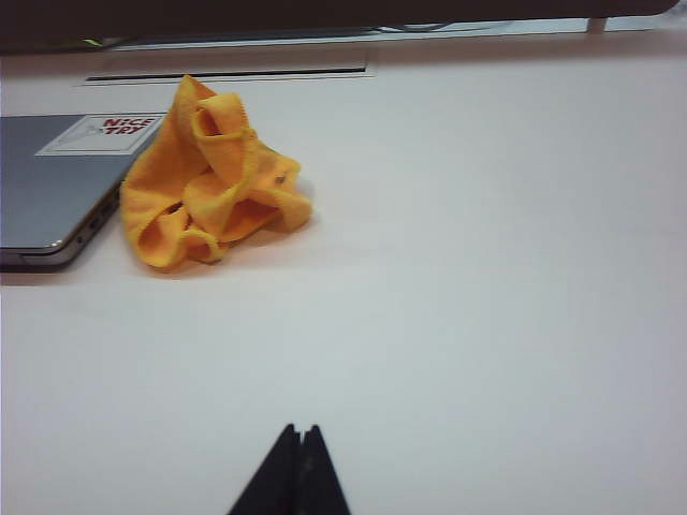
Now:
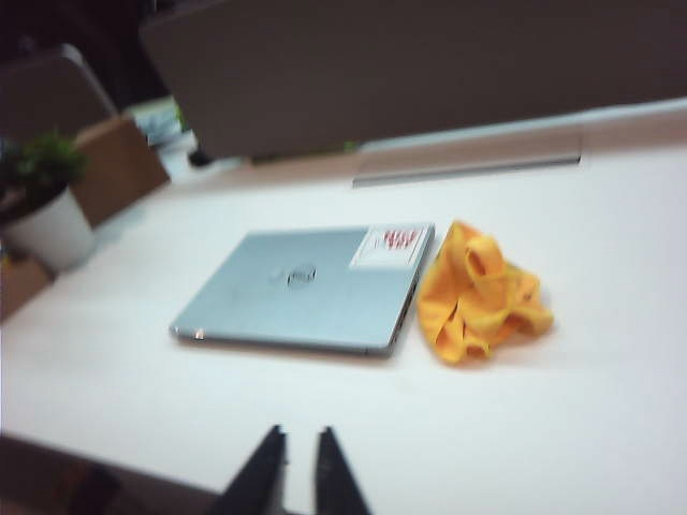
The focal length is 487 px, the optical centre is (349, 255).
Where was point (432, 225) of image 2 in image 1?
hidden
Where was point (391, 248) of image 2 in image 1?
[108, 134]
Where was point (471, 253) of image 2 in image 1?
[204, 113]
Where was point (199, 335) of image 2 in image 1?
out of view
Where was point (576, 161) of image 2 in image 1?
[361, 71]
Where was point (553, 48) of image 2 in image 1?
out of view
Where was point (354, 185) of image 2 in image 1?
[88, 81]
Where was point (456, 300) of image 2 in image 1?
[183, 188]
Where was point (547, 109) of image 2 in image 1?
[335, 21]
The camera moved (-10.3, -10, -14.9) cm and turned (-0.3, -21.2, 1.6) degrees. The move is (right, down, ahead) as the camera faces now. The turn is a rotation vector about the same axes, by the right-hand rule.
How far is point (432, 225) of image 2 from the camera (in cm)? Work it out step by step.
Match in image 1: hidden, so can't triangulate
Estimated depth ≈ 67.0 cm
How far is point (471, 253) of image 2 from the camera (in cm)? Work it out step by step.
Match in image 1: (204, 113)
Lens distortion: small
Without the rotation = (204, 113) rotated by (0.3, 21.2, -1.6) degrees = (384, 117)
Disparity in y = 117 − 253 = -136 px
Pixels from centre = 117 − 255 = -138 px
Depth = (focal length × move down − pixels from centre × move ahead) ÷ disparity = (487 × (-10) − (-138) × (-14.9)) ÷ (-136) = (-4870 − 2056.2) ÷ (-136) = -6926.2 ÷ (-136) = 50.9 cm
